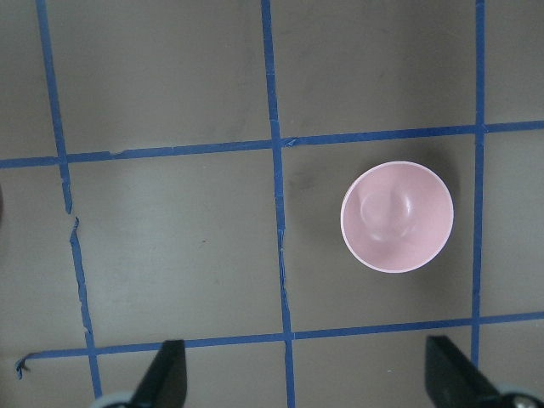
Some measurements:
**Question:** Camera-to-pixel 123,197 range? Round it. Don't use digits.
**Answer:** Forty-five centimetres.

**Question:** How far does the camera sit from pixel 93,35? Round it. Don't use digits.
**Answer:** Forty-two centimetres.

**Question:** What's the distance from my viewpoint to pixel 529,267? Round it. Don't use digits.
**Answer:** Forty-eight centimetres.

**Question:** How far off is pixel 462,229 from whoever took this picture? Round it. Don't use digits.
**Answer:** Forty-seven centimetres.

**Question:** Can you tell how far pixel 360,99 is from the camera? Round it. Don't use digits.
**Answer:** Forty-four centimetres.

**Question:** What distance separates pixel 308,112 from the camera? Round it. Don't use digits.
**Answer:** Forty-four centimetres.

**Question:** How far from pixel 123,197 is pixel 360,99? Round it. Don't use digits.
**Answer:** Twenty-nine centimetres.

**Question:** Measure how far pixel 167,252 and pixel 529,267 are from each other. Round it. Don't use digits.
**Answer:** Forty-four centimetres.

